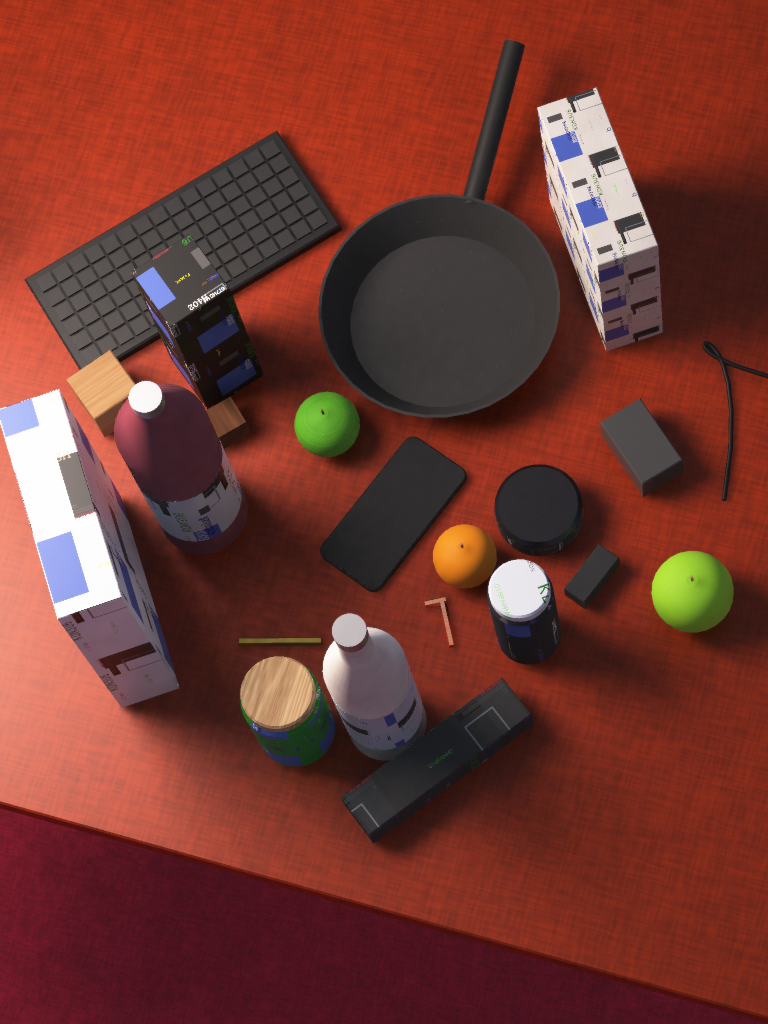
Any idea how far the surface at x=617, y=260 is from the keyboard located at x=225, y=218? Straight line: 0.47 meters.
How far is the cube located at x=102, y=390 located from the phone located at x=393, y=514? It's about 0.31 meters.
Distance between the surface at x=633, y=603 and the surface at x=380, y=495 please Just about 0.27 meters.
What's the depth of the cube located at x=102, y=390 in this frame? The cube located at x=102, y=390 sits about 2.91 meters away.
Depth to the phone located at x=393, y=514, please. Roughly 2.88 meters from the viewpoint.
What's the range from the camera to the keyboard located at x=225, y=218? I'd estimate 3.00 meters.
